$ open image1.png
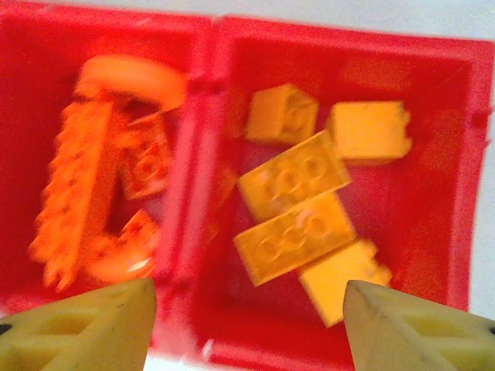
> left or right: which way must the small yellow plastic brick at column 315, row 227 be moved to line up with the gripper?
Left
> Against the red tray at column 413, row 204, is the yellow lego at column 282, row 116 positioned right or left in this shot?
Left
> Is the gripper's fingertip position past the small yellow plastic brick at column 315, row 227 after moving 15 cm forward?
Yes
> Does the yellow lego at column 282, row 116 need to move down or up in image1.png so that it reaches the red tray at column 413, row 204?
Down
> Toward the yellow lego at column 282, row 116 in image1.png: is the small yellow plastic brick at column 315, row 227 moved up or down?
Up
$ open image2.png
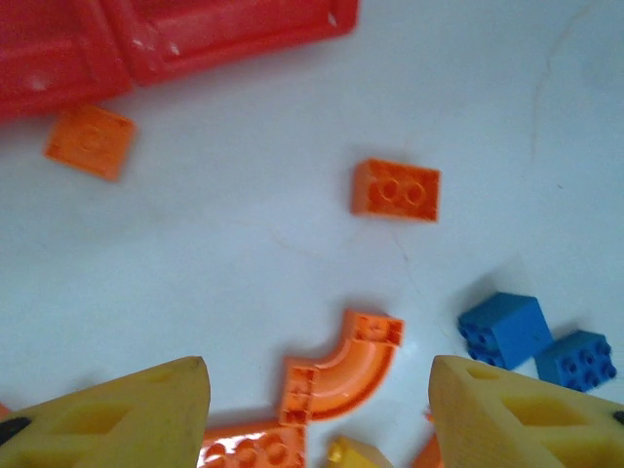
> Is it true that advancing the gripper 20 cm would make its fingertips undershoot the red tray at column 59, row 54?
No
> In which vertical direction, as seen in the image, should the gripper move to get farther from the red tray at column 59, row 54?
Down
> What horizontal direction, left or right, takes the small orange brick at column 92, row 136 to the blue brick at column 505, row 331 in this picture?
Right
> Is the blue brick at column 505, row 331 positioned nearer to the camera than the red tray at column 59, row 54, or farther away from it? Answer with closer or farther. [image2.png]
Farther
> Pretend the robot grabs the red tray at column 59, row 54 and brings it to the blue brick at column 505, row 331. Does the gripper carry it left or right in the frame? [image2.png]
Right
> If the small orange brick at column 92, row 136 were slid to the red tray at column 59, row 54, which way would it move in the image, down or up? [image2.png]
Up
